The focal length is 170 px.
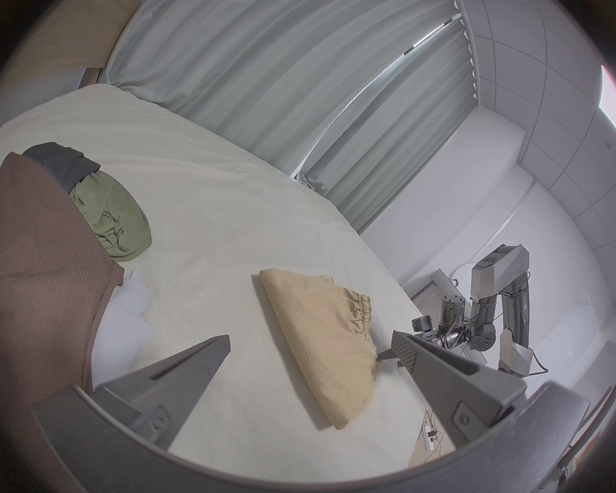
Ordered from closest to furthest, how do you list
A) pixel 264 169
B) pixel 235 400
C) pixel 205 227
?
1. pixel 235 400
2. pixel 205 227
3. pixel 264 169

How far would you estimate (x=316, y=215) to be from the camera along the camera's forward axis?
2.908ft

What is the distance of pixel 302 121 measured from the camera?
1.037 m

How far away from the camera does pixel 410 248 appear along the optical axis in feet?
6.687

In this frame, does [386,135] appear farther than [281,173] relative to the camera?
Yes

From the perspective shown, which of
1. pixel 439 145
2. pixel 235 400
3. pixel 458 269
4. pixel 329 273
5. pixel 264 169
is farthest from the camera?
pixel 458 269

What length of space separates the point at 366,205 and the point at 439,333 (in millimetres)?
1781

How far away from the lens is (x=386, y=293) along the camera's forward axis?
734 millimetres

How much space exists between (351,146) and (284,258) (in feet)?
4.324

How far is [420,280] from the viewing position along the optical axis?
2.043 m

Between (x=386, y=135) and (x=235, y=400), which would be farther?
(x=386, y=135)

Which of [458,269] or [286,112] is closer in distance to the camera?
[286,112]

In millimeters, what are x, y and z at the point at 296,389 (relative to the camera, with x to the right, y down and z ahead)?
(-14, 184, 185)

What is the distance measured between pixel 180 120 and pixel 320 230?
0.878 meters

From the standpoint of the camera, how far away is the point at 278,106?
0.899m

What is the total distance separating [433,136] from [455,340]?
2.253 meters

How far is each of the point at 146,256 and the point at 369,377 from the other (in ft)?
1.217

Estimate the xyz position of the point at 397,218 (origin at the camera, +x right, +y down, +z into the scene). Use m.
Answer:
(1.161, -0.369, 2.086)

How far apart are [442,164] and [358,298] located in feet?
7.939

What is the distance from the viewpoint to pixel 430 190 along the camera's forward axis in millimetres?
1861

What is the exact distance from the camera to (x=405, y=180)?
1939 millimetres

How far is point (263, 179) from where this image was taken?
739 millimetres

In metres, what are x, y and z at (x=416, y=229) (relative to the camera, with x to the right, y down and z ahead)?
(1.376, -0.224, 1.991)
